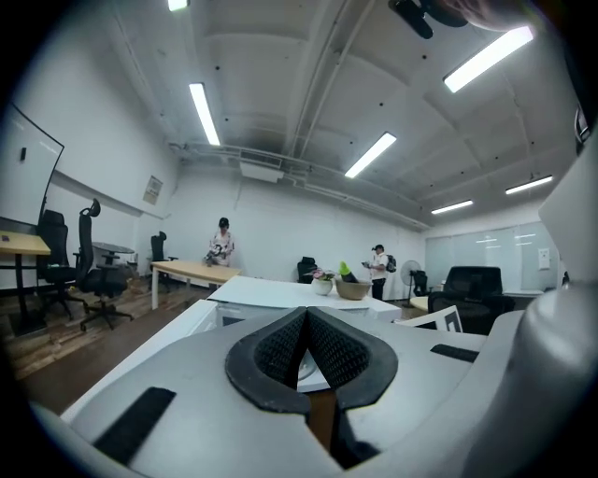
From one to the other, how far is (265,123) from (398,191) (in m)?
4.548

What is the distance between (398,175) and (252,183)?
13.436 feet

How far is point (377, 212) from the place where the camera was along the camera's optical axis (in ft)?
13.549

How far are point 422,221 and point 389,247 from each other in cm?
222.2

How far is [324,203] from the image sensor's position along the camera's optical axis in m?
3.906

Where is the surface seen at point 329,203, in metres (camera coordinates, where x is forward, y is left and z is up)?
(3.940, -0.779, 0.988)

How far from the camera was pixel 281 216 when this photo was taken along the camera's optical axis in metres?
3.583

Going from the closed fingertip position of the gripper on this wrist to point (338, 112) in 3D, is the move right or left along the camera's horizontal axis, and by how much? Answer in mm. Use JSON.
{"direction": "right", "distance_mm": 659}

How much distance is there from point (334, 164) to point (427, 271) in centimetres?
497.2

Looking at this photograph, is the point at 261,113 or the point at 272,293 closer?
the point at 272,293

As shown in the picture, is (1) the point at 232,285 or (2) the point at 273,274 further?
(2) the point at 273,274

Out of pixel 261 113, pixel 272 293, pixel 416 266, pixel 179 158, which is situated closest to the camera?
pixel 272 293

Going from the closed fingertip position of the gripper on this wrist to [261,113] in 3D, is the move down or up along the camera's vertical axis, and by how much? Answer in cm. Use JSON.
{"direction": "up", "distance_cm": 240.9}

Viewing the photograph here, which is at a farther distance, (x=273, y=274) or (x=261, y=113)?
(x=273, y=274)

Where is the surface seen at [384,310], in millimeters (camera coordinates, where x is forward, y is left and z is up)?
(311, -212, -186)

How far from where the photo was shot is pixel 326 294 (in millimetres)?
414

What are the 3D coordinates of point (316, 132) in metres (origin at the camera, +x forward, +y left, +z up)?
(2.573, -0.299, 2.259)

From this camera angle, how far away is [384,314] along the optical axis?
12.11 inches

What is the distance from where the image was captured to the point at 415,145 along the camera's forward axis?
89.17 inches

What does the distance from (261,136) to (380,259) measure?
393.5 cm

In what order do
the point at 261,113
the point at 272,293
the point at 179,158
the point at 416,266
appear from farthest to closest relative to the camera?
the point at 416,266 > the point at 179,158 > the point at 261,113 > the point at 272,293

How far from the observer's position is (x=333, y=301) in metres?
0.360

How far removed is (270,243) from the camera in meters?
3.446

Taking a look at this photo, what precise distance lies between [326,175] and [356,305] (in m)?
3.858

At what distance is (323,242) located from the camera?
12.379ft

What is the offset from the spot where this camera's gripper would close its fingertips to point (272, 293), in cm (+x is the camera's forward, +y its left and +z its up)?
(24.6, 8.7, -9.3)

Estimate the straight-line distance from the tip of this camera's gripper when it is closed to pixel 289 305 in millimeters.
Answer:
196
